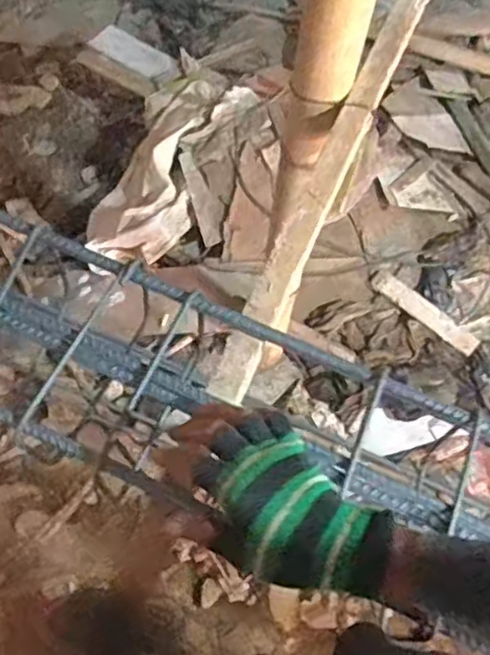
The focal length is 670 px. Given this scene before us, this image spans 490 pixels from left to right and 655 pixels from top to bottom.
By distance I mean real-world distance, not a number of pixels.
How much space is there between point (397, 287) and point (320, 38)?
88.4 centimetres

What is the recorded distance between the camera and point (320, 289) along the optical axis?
152.6 cm

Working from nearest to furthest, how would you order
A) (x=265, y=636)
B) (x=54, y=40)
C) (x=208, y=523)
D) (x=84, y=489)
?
(x=208, y=523) < (x=265, y=636) < (x=84, y=489) < (x=54, y=40)

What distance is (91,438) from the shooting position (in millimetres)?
1481

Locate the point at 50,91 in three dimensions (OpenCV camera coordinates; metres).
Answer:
(-0.566, -0.681, 1.951)

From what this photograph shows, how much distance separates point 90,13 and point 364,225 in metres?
1.204

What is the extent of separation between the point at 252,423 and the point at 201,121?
1194mm

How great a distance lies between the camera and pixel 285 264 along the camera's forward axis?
27.11 inches

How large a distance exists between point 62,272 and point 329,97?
3.477 ft

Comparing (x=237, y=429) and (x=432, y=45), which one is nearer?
(x=237, y=429)

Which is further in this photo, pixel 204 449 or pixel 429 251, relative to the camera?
pixel 429 251

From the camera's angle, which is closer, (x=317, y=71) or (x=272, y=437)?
(x=272, y=437)

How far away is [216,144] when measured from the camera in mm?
1570

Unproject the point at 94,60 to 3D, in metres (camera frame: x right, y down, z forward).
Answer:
(-0.390, -0.683, 1.736)

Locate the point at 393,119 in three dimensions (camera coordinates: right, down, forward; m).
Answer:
(0.357, -0.499, 1.648)

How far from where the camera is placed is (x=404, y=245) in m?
1.549

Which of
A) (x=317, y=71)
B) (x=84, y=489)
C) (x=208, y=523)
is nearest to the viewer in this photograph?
(x=208, y=523)

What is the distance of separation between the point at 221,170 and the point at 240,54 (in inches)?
20.39

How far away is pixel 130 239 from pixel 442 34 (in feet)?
3.578

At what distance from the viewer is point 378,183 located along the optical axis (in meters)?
1.582

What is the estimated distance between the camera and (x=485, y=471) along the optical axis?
1.399 meters

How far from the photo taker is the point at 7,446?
149.7cm

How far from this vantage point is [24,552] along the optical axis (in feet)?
4.513
